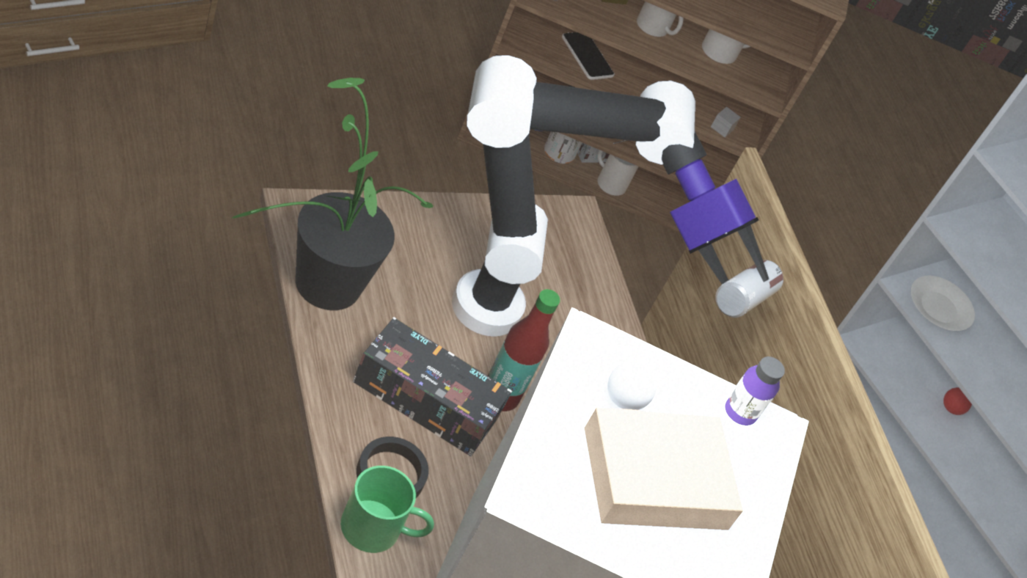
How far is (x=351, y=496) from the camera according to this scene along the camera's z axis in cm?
198.2

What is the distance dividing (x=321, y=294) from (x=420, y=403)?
0.743 ft

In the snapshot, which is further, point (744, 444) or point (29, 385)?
point (29, 385)

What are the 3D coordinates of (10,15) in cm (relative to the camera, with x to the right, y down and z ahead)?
(-113.0, -61.6, 342.2)

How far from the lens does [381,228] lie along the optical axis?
2.207 metres

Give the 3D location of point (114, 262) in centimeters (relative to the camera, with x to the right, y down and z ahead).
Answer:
(-86.4, -5.8, 329.3)

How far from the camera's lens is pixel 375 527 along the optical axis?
1964mm

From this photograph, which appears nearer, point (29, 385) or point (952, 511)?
point (29, 385)

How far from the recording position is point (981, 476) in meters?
3.362

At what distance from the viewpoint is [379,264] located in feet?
7.164

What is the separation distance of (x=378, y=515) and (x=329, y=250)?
382 millimetres

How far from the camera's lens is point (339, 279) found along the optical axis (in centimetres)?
217.2

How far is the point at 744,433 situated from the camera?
1.771 metres

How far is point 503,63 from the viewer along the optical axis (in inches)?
79.54

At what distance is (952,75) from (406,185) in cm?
195.4

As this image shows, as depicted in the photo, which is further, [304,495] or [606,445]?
[304,495]

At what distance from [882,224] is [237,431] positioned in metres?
1.944
